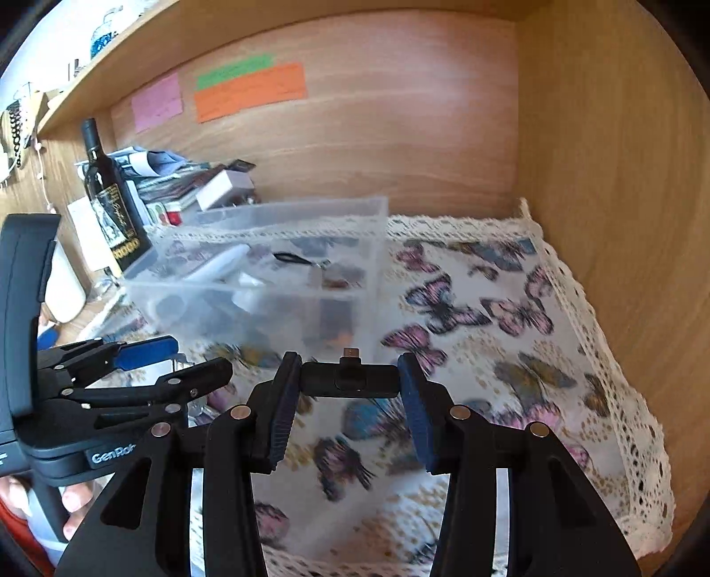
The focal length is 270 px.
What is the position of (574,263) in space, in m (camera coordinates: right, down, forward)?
(0.225, -0.030, 0.201)

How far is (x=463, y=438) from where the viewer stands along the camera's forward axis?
0.206 feet

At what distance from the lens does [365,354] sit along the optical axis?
0.200 meters

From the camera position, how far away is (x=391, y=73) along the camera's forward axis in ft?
0.936

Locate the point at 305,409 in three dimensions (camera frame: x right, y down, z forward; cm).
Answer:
(-3.0, 8.0, 17.8)

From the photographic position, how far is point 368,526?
0.106 m

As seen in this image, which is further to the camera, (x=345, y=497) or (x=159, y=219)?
(x=159, y=219)

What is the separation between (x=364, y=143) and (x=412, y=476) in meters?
0.403

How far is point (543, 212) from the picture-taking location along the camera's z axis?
0.261m

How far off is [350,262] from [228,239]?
197 mm

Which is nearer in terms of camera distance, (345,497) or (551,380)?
(345,497)

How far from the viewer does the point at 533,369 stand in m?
0.168

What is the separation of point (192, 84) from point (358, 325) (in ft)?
1.606

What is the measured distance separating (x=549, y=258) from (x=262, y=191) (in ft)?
1.439

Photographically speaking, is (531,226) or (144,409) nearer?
(144,409)

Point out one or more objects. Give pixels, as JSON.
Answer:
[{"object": "dark wine bottle", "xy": [111, 209]}, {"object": "clear plastic bin", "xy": [266, 284]}]

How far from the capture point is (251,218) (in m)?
0.349

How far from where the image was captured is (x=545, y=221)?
25.9 centimetres
